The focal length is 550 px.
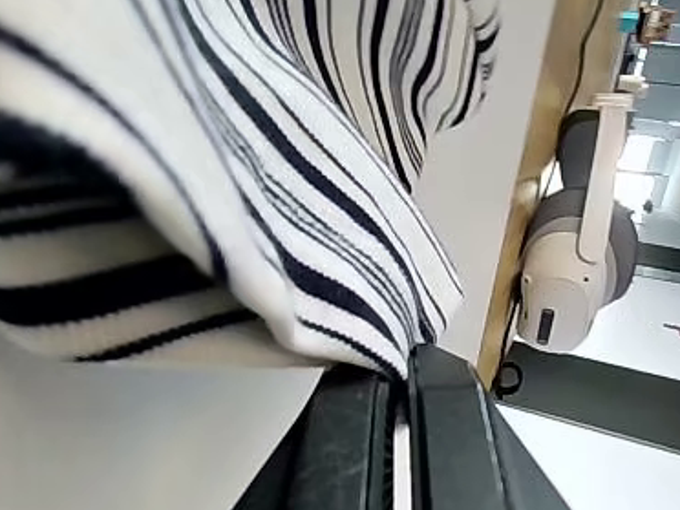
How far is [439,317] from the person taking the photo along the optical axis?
0.122m

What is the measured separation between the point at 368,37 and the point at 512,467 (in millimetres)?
106

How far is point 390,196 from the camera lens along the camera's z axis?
11.5cm

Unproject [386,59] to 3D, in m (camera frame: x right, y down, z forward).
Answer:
(0.012, -0.047, 0.143)

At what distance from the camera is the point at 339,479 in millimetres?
62

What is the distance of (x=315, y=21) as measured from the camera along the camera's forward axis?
0.123 meters

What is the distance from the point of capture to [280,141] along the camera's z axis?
9.9cm

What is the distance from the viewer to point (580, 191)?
52.8cm

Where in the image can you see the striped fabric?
(191, 130)

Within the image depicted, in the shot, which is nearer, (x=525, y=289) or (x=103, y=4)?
(x=103, y=4)

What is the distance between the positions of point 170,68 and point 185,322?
0.035 m

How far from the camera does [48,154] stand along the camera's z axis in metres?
0.072

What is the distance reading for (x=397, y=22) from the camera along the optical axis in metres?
0.139

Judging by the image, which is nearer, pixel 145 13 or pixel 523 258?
pixel 145 13

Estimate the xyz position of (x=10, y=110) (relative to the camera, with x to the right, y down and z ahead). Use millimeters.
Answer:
(-36, -16, 70)

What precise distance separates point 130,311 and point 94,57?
0.105 ft

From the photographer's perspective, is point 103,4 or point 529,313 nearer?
point 103,4

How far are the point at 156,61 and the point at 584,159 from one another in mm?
583
